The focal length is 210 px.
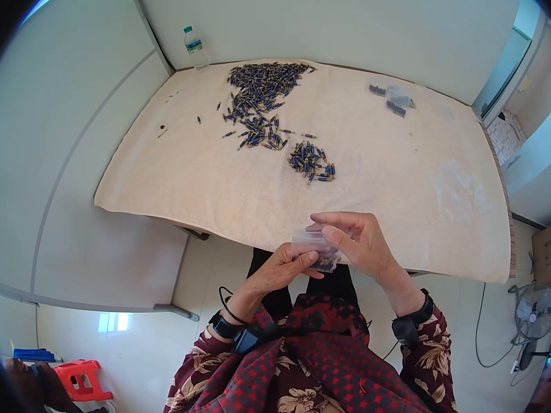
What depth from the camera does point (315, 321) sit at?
0.433 m

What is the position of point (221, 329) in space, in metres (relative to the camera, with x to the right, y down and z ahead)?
(-0.096, 0.211, 0.313)

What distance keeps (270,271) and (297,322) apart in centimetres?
21.7

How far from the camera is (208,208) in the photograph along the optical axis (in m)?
0.459

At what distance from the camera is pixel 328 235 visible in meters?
0.248

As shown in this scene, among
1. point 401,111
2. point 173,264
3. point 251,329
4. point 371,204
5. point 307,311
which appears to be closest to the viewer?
point 251,329

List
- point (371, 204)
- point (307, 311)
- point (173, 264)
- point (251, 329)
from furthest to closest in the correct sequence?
1. point (173, 264)
2. point (307, 311)
3. point (371, 204)
4. point (251, 329)

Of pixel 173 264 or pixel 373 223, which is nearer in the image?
pixel 373 223

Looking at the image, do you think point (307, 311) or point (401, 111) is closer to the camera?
point (307, 311)

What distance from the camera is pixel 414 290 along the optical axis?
9.54 inches

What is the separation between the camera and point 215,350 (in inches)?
12.28

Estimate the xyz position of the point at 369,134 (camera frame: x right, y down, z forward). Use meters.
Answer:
(0.245, -0.192, 0.496)

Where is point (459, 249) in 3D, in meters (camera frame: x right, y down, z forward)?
(0.426, 0.100, 0.346)

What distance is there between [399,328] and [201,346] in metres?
0.336

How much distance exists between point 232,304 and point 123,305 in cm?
90.2

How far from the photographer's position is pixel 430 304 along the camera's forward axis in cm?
24.3

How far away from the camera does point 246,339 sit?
30.6 centimetres

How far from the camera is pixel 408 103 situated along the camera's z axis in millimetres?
518

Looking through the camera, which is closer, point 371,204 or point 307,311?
point 371,204

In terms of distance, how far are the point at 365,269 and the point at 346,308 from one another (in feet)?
1.121

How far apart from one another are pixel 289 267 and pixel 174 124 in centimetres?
58.5

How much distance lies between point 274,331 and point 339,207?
1.008 ft

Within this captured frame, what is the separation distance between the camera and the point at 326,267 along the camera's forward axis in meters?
0.340
